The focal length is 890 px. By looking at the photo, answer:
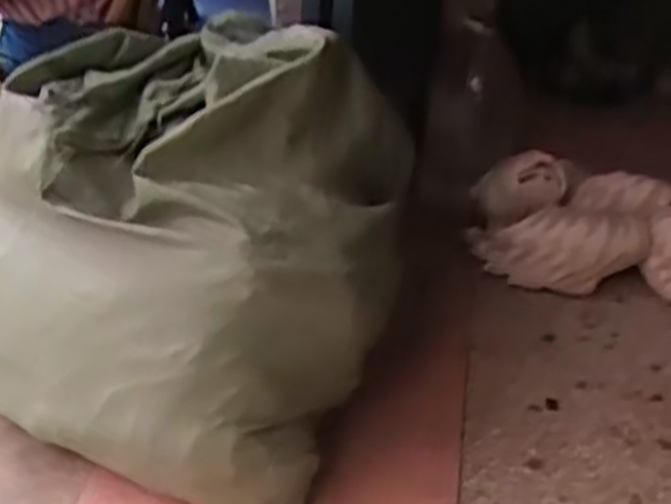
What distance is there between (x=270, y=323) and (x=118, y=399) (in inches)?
8.21

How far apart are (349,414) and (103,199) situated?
0.45m

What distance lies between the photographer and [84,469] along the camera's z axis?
1.27 m

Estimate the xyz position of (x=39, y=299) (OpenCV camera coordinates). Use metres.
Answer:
(-0.387, 0.063, 1.191)

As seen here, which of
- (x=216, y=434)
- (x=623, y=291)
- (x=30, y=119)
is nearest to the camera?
(x=216, y=434)

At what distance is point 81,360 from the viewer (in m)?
1.17

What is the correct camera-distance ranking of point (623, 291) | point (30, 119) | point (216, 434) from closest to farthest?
1. point (216, 434)
2. point (30, 119)
3. point (623, 291)

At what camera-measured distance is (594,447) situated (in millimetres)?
1363

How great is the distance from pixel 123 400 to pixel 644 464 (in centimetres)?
78.3

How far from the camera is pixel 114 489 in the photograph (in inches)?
48.68

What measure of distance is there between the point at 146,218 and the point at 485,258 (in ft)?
2.85

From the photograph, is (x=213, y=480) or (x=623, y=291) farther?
(x=623, y=291)

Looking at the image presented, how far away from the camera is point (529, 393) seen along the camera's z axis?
4.908 ft

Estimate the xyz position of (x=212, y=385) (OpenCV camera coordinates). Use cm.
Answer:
(-15.3, 16.7, 111.7)

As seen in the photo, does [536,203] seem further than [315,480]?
Yes

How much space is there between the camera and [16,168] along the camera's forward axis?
1201mm

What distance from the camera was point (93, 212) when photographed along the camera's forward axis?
47.03 inches

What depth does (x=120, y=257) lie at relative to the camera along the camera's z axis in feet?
3.88

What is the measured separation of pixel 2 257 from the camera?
1204mm

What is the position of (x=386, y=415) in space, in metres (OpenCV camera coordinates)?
(0.077, 0.246, 1.335)

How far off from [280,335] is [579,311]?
2.726 feet

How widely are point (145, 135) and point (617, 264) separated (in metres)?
1.03

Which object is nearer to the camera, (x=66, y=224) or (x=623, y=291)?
(x=66, y=224)
